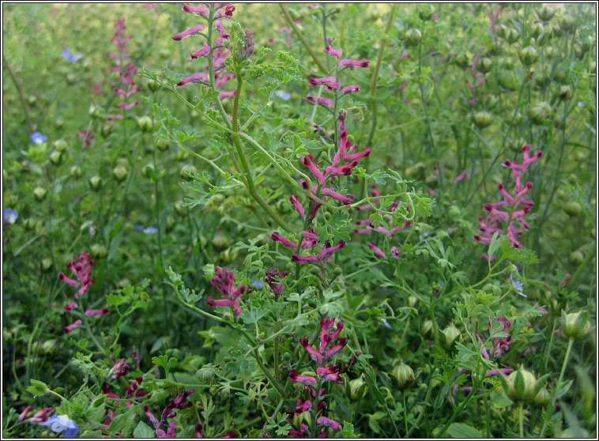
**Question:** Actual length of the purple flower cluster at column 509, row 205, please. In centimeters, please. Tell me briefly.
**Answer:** Roughly 3.7cm at its longest.

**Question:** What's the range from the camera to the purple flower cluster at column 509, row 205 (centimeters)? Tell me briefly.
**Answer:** Depth: 28.4cm.

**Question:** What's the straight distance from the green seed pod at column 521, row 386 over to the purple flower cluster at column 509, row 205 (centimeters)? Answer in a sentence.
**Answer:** The distance is about 8.7cm.

